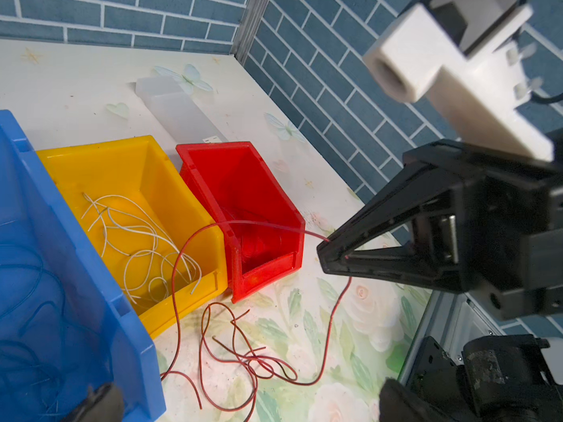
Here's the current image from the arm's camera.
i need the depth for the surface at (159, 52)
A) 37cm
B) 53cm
B)
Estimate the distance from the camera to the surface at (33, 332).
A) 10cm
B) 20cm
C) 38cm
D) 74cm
B)
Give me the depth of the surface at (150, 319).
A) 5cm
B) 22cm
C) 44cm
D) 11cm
B)
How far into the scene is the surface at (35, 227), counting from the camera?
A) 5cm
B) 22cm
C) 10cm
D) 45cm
B)
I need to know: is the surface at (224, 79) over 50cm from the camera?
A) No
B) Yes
B)
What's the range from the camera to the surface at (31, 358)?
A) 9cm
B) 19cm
B)
